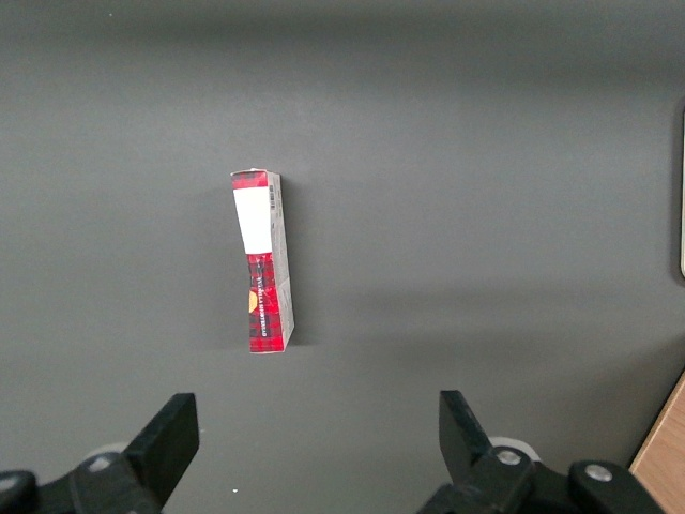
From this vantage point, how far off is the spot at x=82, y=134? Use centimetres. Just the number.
50.7
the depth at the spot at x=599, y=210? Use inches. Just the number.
20.6
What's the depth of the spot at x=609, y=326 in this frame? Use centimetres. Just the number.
54.8
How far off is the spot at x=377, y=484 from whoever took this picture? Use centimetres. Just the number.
59.5
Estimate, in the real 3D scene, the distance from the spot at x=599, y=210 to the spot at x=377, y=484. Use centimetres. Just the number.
48.0
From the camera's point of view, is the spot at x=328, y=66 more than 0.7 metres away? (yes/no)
no
